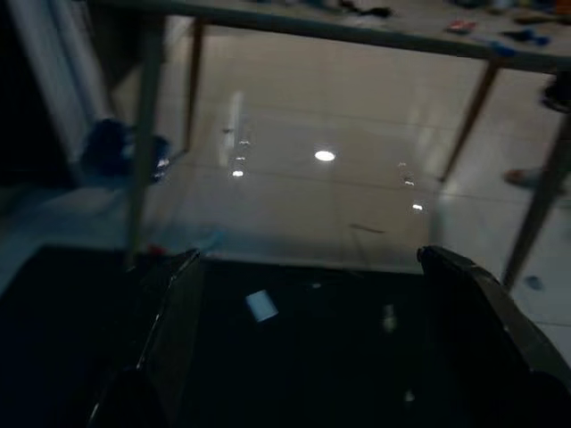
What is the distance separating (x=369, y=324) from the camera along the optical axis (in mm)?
979

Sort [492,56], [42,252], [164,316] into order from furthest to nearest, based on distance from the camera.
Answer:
[42,252]
[492,56]
[164,316]

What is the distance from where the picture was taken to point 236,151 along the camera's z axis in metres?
1.490

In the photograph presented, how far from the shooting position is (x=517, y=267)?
932 millimetres

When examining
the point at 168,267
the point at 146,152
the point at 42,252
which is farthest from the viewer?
the point at 42,252

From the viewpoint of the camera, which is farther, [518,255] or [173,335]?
[518,255]

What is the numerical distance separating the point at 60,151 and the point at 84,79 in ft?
0.846

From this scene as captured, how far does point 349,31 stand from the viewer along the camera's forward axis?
23.33 inches

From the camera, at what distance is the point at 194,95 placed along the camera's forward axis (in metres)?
1.248

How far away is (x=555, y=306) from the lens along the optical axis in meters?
1.111

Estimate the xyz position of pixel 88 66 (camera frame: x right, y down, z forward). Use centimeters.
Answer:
(-68.7, -49.7, 123.6)

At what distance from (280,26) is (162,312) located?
0.608 metres

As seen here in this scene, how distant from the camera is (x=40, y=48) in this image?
1009 millimetres

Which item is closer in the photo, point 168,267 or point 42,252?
point 168,267

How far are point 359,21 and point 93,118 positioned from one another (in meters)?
1.057

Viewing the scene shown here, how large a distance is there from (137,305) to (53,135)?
1270 mm

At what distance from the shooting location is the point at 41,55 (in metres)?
1.013

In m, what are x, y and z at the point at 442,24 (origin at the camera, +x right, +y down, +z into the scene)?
(0.278, -0.343, 0.666)

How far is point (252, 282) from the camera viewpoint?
40.73 inches

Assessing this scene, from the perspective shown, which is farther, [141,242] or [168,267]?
[141,242]

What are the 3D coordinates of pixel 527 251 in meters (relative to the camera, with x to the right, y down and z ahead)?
(0.592, 0.099, 0.911)

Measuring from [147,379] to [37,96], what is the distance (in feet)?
4.054

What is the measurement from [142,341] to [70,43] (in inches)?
53.81
